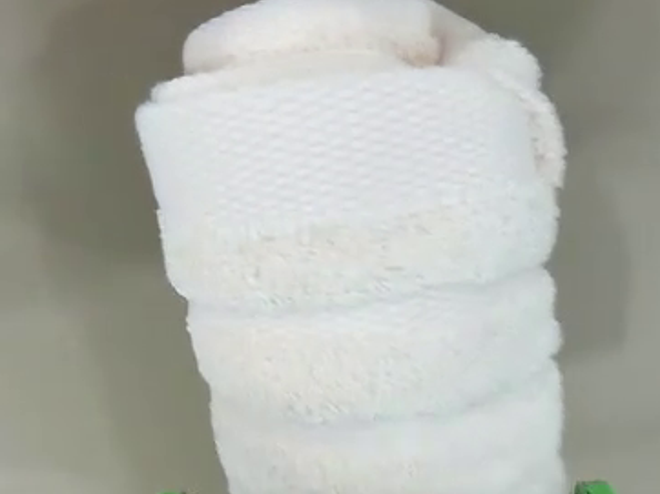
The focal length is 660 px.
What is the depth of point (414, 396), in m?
0.103
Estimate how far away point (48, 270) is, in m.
0.151
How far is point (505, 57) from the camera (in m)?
0.103
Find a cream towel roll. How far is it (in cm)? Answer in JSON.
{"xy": [385, 401], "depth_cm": 10.3}
